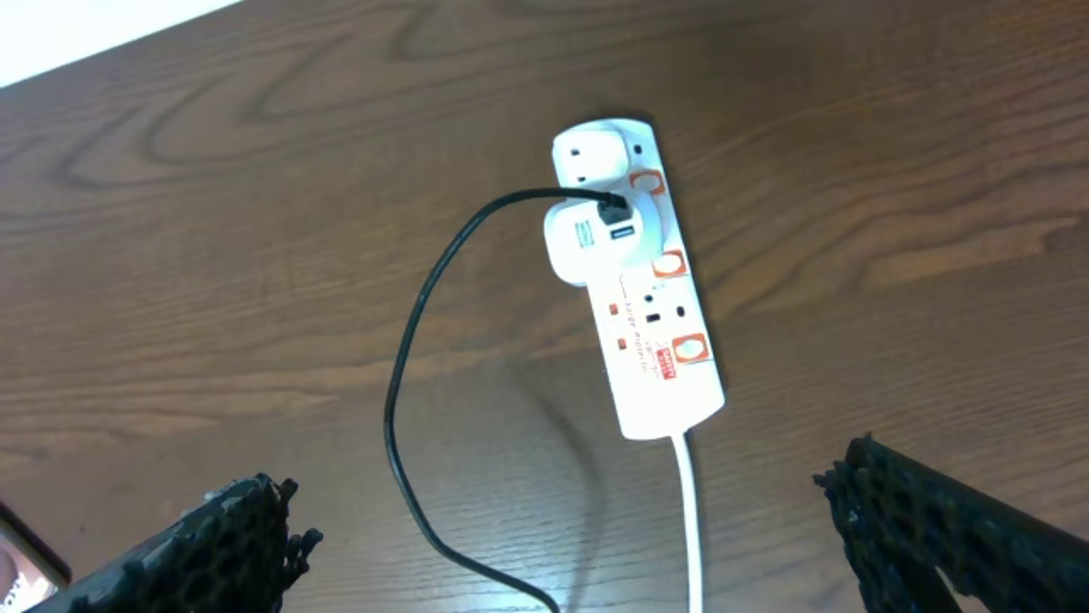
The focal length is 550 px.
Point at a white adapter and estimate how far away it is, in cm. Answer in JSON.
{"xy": [621, 256], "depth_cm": 32.2}
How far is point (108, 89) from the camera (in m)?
0.487
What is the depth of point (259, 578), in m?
0.089
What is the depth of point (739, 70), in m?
0.378
